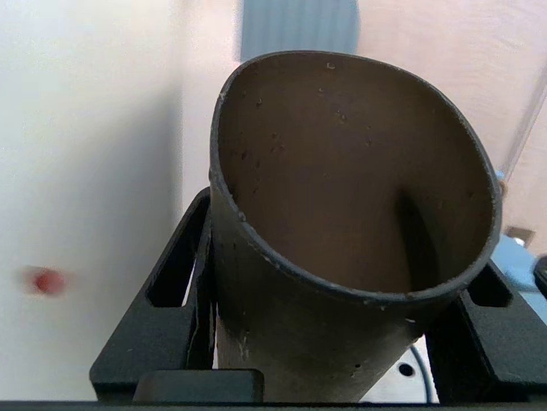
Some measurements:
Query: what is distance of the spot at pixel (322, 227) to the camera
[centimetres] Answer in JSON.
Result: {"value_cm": 16.4}
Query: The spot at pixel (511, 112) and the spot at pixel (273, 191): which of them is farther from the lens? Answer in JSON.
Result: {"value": "spot at pixel (511, 112)"}
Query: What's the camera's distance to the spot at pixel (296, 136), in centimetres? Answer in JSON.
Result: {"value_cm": 13.9}
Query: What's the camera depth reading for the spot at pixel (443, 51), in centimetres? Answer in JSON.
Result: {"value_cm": 104.2}
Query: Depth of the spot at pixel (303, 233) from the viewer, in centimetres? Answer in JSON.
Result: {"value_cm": 16.2}
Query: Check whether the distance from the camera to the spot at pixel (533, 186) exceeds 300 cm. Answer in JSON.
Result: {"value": false}
